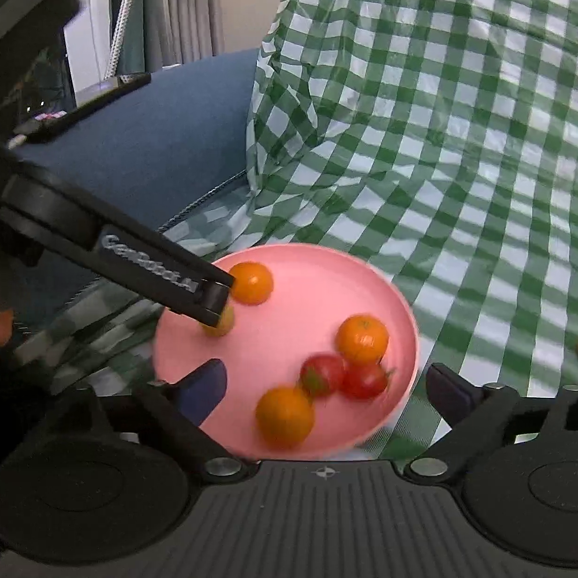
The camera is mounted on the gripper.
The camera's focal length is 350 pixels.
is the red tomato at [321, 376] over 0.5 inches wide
yes
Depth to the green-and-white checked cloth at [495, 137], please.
45.9 centimetres
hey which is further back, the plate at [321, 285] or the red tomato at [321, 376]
the plate
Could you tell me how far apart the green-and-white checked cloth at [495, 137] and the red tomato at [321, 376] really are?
45.0 centimetres
